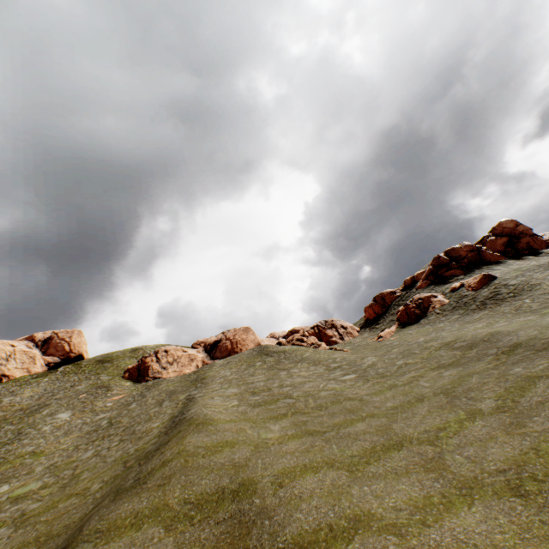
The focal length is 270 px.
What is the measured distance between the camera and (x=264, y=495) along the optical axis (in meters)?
8.95

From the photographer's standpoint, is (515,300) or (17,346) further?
(17,346)

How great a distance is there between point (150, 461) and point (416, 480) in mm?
12236

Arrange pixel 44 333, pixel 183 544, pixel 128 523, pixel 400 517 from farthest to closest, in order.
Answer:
pixel 44 333 > pixel 128 523 > pixel 183 544 > pixel 400 517

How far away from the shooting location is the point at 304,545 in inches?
260

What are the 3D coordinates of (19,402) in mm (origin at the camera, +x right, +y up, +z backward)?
(-39308, -19753, -42281)

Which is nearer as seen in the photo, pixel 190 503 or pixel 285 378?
pixel 190 503

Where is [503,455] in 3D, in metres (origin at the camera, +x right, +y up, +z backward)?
(6.49, -5.14, -7.77)

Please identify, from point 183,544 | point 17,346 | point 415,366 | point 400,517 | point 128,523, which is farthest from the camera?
point 17,346

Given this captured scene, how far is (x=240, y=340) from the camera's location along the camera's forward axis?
48.4 m

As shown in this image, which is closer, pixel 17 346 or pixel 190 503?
pixel 190 503

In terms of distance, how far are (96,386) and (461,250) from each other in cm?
5984

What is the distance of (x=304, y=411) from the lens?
1598 cm

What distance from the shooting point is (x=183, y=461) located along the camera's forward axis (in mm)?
11938

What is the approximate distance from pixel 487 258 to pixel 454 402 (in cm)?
3604

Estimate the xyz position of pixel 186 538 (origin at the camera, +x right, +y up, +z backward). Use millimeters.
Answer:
(-2610, -7830, -8148)

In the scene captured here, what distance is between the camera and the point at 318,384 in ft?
69.1

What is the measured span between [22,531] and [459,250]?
50.6 meters

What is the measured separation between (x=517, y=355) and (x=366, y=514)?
468 inches

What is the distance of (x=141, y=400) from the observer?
32.8 meters

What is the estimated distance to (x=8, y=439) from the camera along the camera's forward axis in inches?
1074

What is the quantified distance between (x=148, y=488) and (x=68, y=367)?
6143 centimetres

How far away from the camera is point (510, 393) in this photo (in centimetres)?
1078
